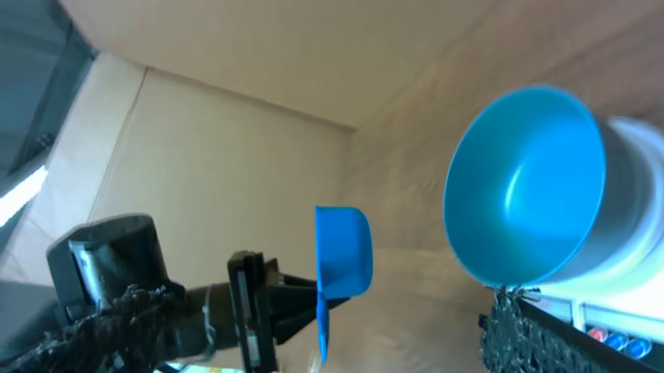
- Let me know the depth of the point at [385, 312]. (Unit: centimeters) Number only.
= 64.3
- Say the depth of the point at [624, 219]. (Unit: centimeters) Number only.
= 22.4
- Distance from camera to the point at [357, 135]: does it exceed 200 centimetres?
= no
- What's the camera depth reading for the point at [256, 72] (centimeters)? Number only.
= 81.9
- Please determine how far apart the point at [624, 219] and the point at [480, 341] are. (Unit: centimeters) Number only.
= 24.6
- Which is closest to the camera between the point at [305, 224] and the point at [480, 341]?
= point at [480, 341]
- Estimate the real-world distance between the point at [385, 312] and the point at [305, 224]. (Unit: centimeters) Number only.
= 45.5
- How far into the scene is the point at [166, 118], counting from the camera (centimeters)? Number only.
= 92.9
